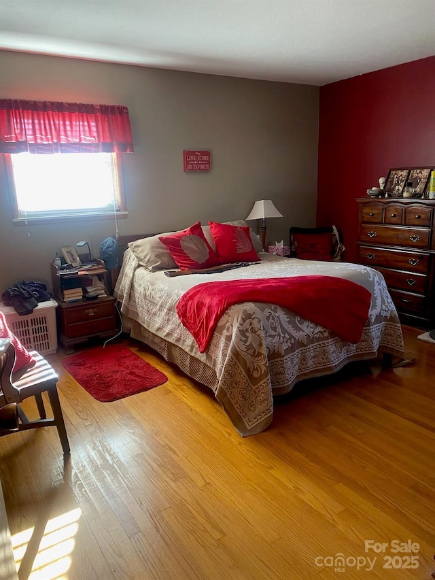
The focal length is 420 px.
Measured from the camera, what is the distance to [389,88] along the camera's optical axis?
4195mm

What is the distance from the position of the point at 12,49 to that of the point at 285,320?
9.72 feet

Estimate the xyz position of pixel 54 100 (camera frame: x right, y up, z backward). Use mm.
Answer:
(-1364, 1583, -3543)

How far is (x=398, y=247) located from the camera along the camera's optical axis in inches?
154

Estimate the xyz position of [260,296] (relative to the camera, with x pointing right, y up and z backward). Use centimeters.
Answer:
(26, -4, -252)

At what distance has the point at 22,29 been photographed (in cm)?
287

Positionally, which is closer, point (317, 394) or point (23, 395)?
point (23, 395)

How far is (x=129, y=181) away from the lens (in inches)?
157

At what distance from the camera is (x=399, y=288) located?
155 inches

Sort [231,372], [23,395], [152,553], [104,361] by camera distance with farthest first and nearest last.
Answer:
[104,361] → [231,372] → [23,395] → [152,553]

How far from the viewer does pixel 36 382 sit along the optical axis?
206 centimetres

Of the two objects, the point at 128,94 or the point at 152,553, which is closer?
the point at 152,553

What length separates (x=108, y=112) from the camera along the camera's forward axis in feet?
12.2

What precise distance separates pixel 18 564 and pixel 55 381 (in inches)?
30.9

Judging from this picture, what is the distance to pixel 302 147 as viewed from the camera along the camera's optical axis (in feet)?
16.5

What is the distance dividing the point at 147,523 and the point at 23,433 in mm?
1071

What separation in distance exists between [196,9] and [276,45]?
100cm

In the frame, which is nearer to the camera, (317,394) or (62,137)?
(317,394)

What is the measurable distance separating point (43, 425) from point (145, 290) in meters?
1.44

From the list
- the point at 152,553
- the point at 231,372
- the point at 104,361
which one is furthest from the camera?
the point at 104,361

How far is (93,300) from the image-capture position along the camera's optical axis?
3.59 metres

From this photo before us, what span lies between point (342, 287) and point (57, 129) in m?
2.63

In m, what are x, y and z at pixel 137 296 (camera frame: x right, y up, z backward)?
(-0.67, -0.06, -3.55)
